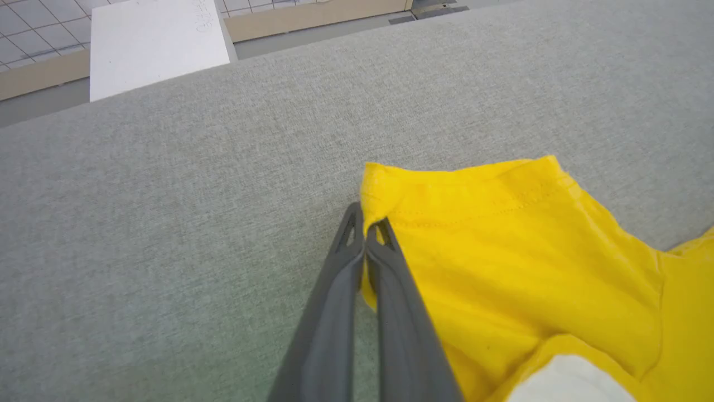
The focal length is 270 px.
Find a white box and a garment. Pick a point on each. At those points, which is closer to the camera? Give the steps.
White box: at (159, 38), depth ~ 43.7 cm
Garment: at (544, 285), depth ~ 11.6 cm
Depths: 11.6 < 43.7
Closer to the camera: garment
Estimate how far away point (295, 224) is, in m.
0.120
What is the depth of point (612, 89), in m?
0.169
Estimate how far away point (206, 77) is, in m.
0.154
